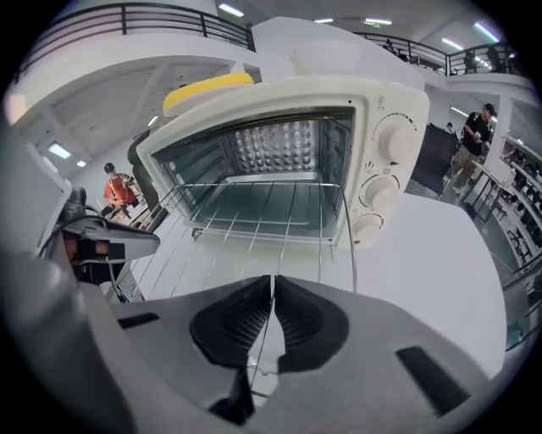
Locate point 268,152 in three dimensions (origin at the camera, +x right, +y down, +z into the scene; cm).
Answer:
(-1.2, -18.9, 37.4)

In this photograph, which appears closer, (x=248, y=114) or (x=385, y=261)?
(x=248, y=114)

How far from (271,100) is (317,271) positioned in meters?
0.253

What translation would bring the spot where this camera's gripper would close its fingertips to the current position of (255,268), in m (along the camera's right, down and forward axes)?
(-0.025, 0.054, 0.127)

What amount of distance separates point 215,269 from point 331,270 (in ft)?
0.758

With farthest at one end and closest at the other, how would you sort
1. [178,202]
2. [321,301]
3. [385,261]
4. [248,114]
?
[178,202] → [385,261] → [248,114] → [321,301]

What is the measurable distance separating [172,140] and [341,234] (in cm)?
30.0

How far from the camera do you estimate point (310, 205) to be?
246mm

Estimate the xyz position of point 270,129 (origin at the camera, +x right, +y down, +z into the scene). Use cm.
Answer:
(-0.4, -23.7, 32.2)

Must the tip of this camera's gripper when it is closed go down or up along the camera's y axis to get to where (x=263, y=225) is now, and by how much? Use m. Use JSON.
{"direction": "up", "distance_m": 0.030}

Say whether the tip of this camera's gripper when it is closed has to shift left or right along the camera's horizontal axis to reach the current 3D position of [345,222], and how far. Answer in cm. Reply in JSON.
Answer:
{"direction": "right", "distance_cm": 11.8}

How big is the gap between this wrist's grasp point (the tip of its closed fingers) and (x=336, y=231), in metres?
0.134

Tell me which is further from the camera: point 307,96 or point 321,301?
point 307,96

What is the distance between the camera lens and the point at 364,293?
17.2 centimetres

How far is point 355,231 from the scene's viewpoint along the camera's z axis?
17.0cm

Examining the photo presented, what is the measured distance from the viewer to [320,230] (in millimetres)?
193

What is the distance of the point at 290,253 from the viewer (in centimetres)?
24.6

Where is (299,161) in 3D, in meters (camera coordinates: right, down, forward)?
(0.084, -0.159, 0.371)

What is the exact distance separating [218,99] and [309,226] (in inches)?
8.27

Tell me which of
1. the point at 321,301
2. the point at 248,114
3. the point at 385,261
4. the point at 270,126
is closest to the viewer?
the point at 321,301

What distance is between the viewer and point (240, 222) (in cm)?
24.7

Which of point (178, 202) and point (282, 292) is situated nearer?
point (282, 292)

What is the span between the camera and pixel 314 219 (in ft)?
0.710

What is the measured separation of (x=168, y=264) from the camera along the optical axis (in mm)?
270

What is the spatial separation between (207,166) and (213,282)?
29.2 centimetres

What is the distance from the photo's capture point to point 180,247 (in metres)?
0.306

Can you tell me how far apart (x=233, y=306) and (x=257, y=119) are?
21.7 centimetres
